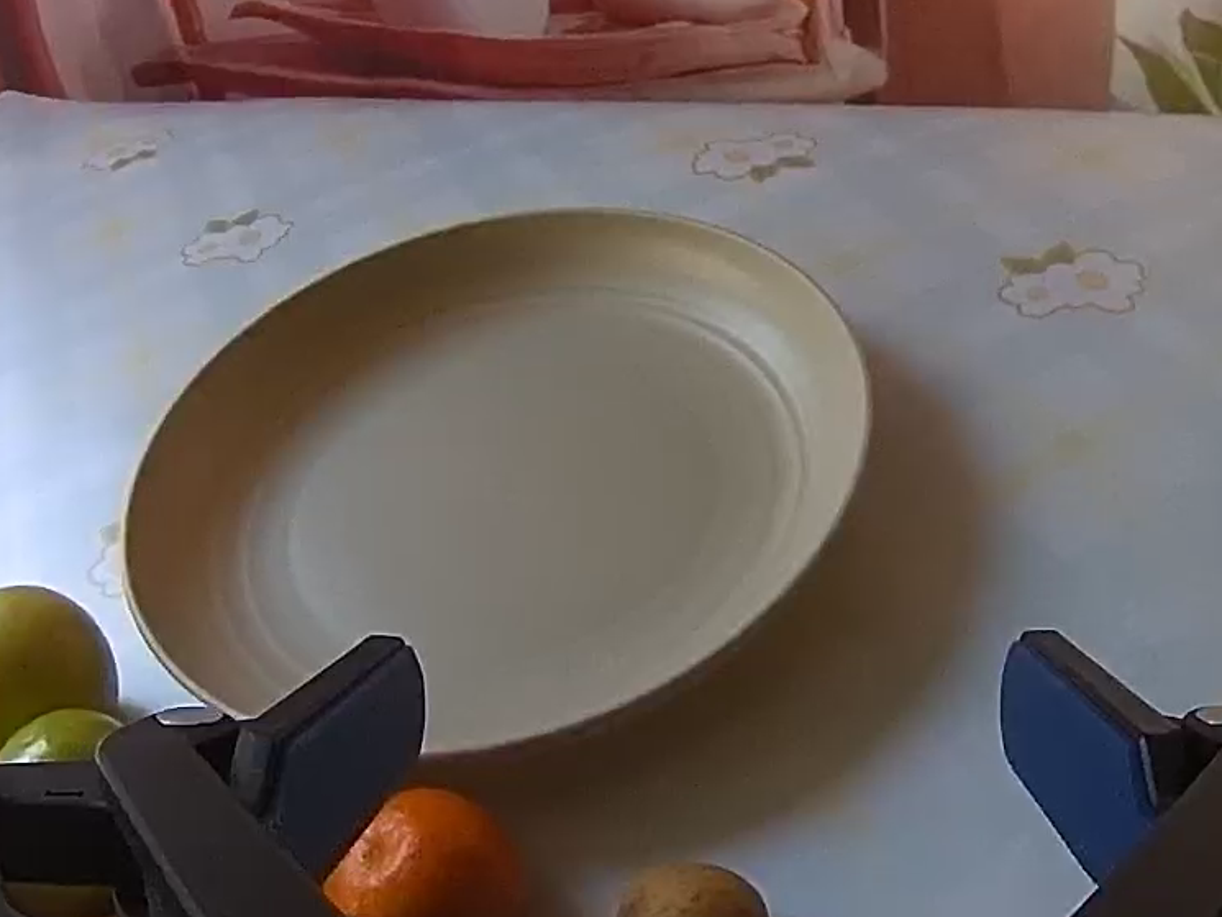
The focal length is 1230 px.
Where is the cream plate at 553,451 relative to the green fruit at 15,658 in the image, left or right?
Right
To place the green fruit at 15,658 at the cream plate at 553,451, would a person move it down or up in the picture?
Up
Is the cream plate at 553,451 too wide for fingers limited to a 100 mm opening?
Yes
